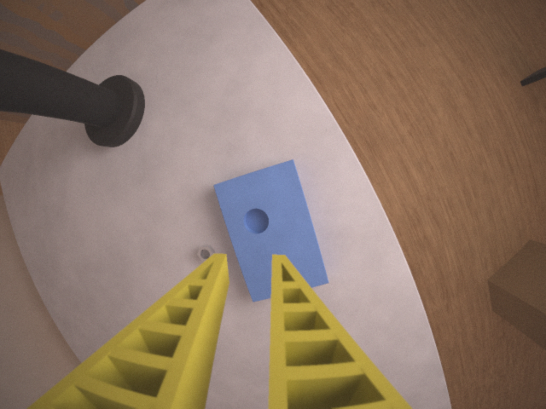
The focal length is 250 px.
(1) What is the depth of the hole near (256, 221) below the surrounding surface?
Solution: 1.0 cm
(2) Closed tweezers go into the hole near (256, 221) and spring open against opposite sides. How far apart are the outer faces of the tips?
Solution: 2.4 cm
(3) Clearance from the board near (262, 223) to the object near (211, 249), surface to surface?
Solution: 2.7 cm
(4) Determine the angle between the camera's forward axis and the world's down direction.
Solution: 7°
